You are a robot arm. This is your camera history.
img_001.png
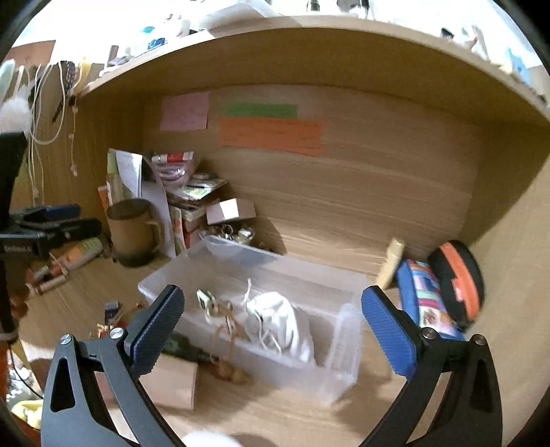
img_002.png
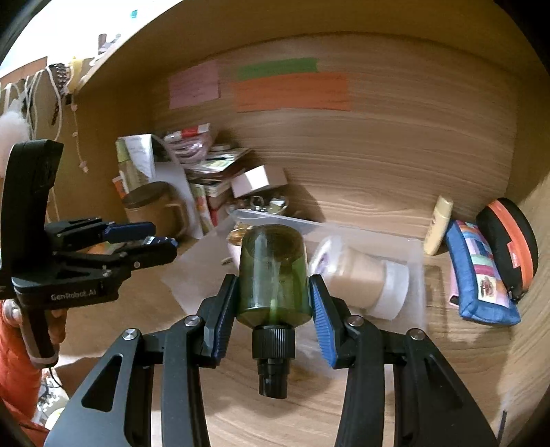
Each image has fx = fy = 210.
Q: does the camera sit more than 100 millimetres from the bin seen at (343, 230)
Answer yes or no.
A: yes
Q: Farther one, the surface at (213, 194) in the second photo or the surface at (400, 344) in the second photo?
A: the surface at (213, 194) in the second photo
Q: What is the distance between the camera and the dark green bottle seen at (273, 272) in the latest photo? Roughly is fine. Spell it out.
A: one hundred five millimetres
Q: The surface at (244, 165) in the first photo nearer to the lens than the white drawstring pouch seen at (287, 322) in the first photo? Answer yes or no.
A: no
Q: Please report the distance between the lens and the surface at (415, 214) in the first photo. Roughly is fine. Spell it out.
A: three hundred twenty-six millimetres
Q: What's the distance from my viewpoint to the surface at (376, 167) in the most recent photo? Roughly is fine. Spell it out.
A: three hundred seven millimetres
